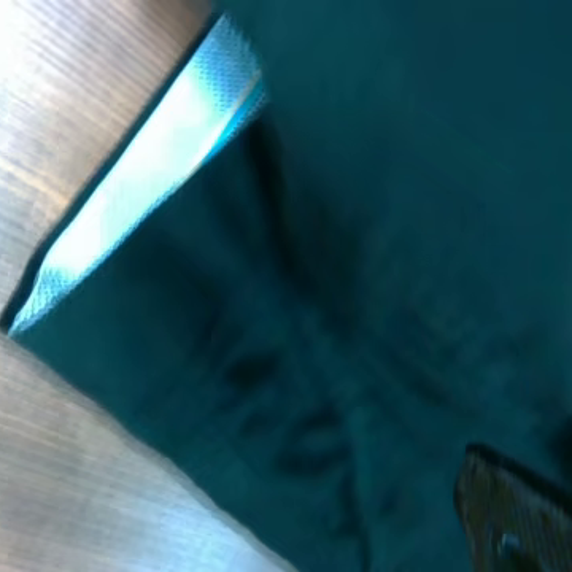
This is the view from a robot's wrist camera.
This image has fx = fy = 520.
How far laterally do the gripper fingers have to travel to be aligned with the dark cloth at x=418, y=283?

Approximately 7cm to the right.

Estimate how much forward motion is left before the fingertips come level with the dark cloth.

Around 9cm to go.

